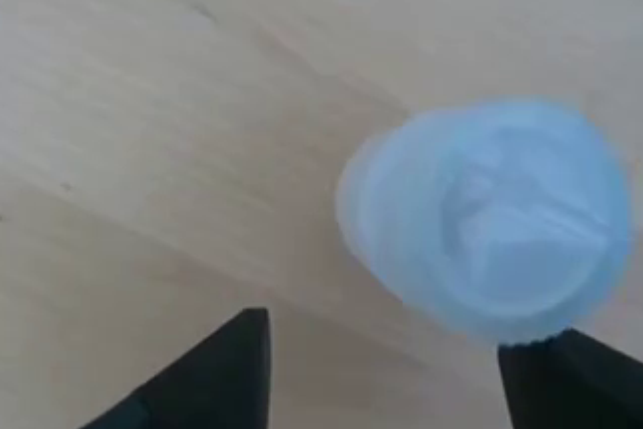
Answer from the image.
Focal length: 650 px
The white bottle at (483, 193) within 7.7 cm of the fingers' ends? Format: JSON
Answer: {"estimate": true}
